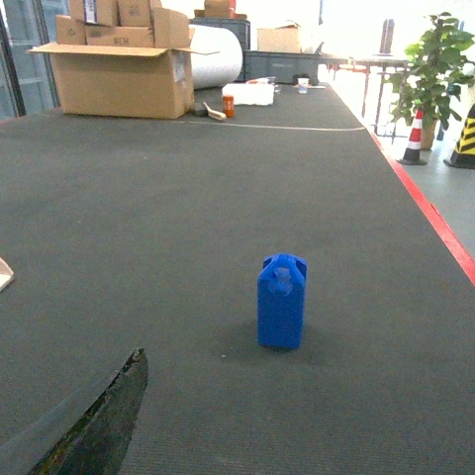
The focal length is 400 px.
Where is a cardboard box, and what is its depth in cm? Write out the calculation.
Location: (70, 30)
Opposite edges: (56, 29), (84, 29)
Size in the image = 84 − 56 = 28 px
Real size ≈ 9.3 cm
Depth = focal length × real size / size in the image = 400 × 9.3 / 28 = 132.9 cm
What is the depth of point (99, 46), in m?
1.416
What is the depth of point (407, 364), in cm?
38.9
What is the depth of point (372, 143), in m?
1.176
